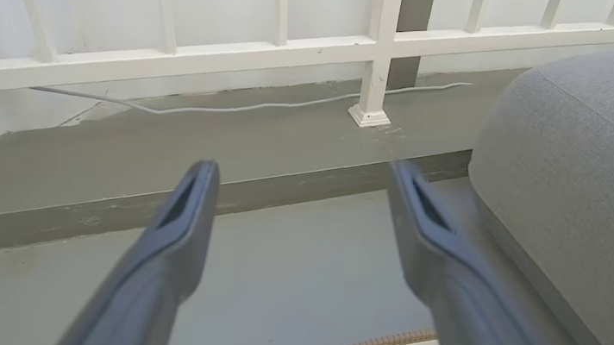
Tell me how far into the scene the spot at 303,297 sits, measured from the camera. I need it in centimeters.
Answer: approximately 66 cm
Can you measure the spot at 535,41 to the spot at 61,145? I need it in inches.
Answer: approximately 40 in
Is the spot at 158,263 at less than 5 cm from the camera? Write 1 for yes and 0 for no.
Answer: 0
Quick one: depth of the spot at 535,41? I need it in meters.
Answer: approximately 0.90 m
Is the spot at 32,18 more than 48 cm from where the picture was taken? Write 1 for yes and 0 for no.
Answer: 1
